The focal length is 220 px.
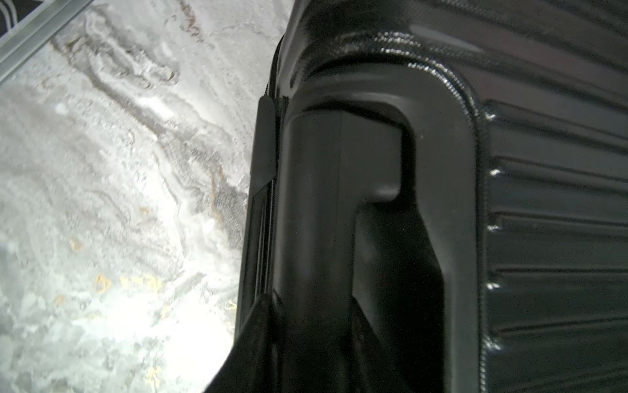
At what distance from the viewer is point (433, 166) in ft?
0.26

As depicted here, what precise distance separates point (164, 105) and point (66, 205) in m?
0.13

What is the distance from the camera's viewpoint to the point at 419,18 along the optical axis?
0.246 feet

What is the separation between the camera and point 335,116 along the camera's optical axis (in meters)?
0.07

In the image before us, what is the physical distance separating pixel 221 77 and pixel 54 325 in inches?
11.17

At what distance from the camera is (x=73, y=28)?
226 mm

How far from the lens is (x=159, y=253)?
233 mm

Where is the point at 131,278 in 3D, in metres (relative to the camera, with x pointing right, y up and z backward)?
(-0.183, -0.084, -0.224)

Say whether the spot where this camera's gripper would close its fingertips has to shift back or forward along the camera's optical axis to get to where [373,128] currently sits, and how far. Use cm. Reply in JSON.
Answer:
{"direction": "back", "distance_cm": 1.7}

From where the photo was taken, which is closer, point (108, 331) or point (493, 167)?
point (493, 167)

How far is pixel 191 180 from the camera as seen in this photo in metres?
0.25

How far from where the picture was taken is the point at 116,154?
228 mm

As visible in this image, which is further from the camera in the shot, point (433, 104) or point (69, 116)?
point (69, 116)

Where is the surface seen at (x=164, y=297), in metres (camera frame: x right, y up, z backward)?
(-0.155, -0.106, -0.231)

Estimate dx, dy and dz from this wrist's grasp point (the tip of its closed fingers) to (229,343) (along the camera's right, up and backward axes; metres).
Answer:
(-0.092, -0.111, -0.151)

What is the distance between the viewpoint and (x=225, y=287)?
0.818 ft

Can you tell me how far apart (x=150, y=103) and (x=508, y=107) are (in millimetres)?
303

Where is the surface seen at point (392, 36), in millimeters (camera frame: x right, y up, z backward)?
(27, 48, -74)

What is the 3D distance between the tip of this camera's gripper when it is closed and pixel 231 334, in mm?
204

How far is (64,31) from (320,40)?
1.020 ft

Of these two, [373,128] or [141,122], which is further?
[141,122]

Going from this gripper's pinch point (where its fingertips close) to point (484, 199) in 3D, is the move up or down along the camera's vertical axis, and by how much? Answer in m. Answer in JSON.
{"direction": "up", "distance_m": 0.047}

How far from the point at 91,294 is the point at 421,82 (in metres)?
0.32

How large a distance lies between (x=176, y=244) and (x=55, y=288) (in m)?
0.10

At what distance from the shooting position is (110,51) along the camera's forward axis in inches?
9.20
